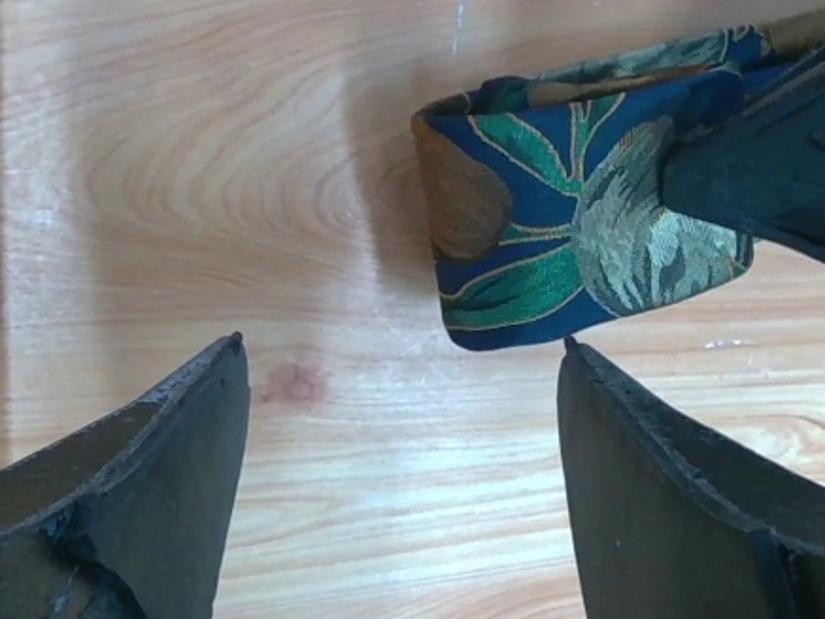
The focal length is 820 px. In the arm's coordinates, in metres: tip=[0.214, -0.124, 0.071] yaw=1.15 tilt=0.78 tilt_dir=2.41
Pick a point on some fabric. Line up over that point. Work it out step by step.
Fabric: pixel (565, 250)
Spot straight below the gripper: (331, 292)
Error right in the picture ≈ 0.041 m
Error up in the picture ≈ 0.017 m
Picture right, in the arm's axes = (cos(yaw), sin(yaw)) = (cos(1.15), sin(1.15)) = (0.408, 0.913)
Picture up, in the arm's axes = (-sin(yaw), cos(yaw)) = (-0.913, 0.408)
Move = error right × picture right + error up × picture up = 0.041 × (0.408, 0.913) + 0.017 × (-0.913, 0.408) = (0.001, 0.044) m
Goal = tip + move = (0.214, -0.124) + (0.001, 0.044) = (0.215, -0.080) m
Distance to move = √(0.001² + 0.044²) = 0.044 m
Lined up already (within 0.02 m)? 0.044 ≥ 0.02, so no
